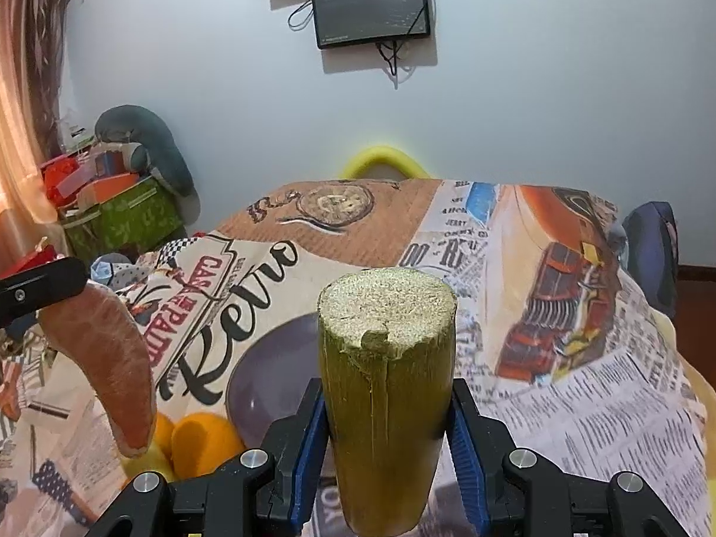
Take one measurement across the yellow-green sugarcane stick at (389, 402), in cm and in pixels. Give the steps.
Real span: about 3.3 cm
Endpoints: (327, 405), (449, 401)
Apparent span = sqrt((449 - 327)^2 + (405 - 401)^2) = 122 px
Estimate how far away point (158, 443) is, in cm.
22.0
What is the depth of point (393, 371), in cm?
8.1
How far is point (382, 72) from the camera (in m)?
1.12
